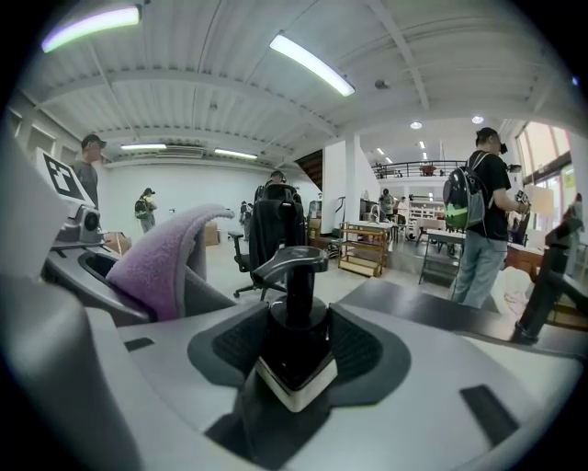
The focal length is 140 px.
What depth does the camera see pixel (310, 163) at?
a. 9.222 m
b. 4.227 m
b.
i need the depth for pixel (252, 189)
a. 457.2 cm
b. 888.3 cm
a.
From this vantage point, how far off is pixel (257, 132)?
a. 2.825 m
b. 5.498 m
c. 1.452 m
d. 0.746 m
a.
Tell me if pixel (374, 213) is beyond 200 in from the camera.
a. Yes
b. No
b.
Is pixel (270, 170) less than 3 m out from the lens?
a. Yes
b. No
b.
